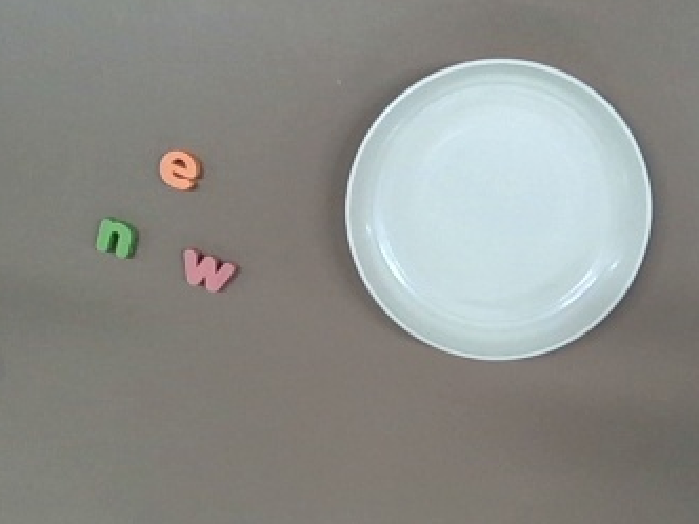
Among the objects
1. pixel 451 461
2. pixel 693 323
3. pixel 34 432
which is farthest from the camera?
pixel 34 432

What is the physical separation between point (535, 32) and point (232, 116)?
210 millimetres

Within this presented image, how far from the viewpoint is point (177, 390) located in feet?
2.005

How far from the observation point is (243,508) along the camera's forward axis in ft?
2.047

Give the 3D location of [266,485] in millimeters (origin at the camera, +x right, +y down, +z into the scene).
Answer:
(-61, 167, 617)

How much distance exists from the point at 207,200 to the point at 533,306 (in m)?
0.237

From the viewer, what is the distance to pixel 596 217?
531 millimetres

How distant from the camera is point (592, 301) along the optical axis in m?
0.538

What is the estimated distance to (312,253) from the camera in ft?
1.885

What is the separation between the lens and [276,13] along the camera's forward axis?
54.4 centimetres

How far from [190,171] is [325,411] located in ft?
0.639

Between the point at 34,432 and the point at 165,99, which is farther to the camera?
the point at 34,432

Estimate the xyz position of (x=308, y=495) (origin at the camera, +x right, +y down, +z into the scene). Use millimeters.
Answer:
(-30, 174, 614)

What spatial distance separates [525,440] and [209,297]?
0.249m

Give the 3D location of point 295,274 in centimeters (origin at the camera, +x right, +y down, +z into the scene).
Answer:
(-3.7, 0.9, 58.0)

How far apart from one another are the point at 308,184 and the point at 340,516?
0.821 ft

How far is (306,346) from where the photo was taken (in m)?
0.590

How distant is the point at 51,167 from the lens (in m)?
0.589

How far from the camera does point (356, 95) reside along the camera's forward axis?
0.547m

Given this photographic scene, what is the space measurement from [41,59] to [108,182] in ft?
0.301

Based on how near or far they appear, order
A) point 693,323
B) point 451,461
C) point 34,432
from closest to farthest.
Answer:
point 693,323
point 451,461
point 34,432

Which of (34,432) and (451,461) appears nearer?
(451,461)
